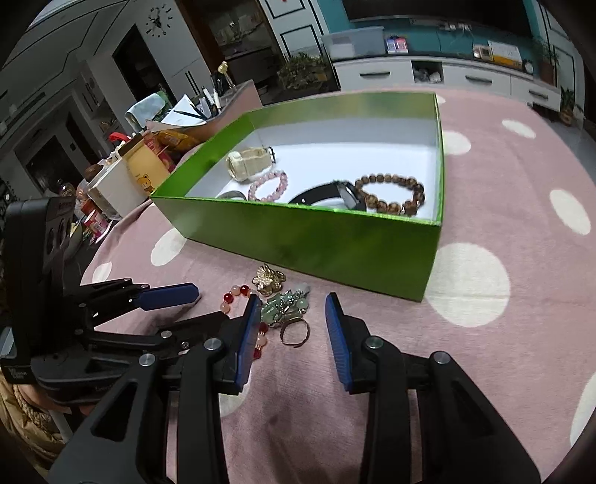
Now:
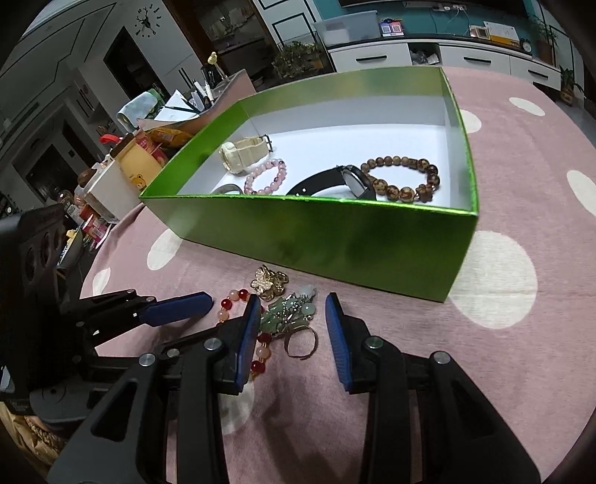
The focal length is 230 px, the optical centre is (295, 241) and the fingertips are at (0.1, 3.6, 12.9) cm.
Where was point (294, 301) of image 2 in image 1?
[290, 295]
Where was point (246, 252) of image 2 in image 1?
[248, 253]
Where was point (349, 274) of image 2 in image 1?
[340, 275]
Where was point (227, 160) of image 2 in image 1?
[232, 168]
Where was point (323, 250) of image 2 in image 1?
[319, 253]
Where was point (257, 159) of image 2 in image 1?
[261, 169]
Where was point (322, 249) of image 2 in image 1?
[317, 253]
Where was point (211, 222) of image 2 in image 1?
[216, 224]
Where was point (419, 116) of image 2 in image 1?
[413, 137]
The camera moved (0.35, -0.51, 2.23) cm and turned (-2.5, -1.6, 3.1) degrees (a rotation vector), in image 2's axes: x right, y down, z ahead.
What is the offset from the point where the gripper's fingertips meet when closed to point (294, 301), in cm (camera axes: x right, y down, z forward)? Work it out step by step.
In image 1: (290, 295)
Lens distortion: too large to triangulate
Depth ~ 13.4 cm
Right of the camera = (x - centre x) * depth / focal length = (294 - 295) * 13.4 / 230 = -0.1 cm
Down from the camera = (y - centre y) * depth / focal length = (301 - 241) * 13.4 / 230 = 3.5 cm
From the fingertips = (right, down, depth) - fingertips = (-0.1, 3.5, 13.4) - (0.1, 3.6, 12.9) = (-0.2, -0.1, 0.5) cm
Between the fingers? yes
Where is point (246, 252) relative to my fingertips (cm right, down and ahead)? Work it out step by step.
In image 1: (248, 253)
Lens distortion: small
With the camera's turn undone = (248, 253) rotated by (2.5, 1.6, -3.1) degrees = (255, 245)
Disparity in x = 255 - 246 = 9 px, too small to triangulate
Depth ~ 17.5 cm
Right of the camera = (x - centre x) * depth / focal length = (246 - 295) * 17.5 / 230 = -3.7 cm
Down from the camera = (y - centre y) * depth / focal length = (252 - 241) * 17.5 / 230 = 0.8 cm
From the fingertips = (right, down, depth) - fingertips = (-3.7, 0.8, 17.5) - (0.1, 3.6, 12.9) = (-3.8, -2.8, 4.6) cm
Between the fingers? no
